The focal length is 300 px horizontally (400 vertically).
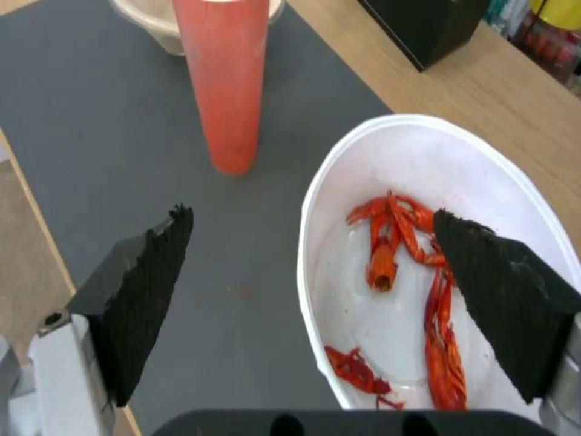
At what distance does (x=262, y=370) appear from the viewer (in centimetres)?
27.3

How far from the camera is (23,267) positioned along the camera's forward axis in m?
0.94

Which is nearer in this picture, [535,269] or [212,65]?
[535,269]

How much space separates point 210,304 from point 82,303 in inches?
8.84

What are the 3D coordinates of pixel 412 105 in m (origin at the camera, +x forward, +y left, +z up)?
(0.419, -0.174, 0.121)

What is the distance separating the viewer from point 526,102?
1.469 feet

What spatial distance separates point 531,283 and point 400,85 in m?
0.40

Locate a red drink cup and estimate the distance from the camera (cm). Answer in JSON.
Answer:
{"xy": [227, 79], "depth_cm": 23.8}

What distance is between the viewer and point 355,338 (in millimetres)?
290

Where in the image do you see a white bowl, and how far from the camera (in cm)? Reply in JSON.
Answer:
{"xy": [423, 163], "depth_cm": 30.7}

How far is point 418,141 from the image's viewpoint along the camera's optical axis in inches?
11.50

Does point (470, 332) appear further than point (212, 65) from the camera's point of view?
Yes

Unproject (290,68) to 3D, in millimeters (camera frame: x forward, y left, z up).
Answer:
(418, 1, 160)

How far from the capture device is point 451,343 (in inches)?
10.74

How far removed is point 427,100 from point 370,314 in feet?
0.88

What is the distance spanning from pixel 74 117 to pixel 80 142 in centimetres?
3.1

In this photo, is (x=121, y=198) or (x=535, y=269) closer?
(x=535, y=269)

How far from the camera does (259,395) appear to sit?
266 mm

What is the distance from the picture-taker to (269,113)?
38.3 cm
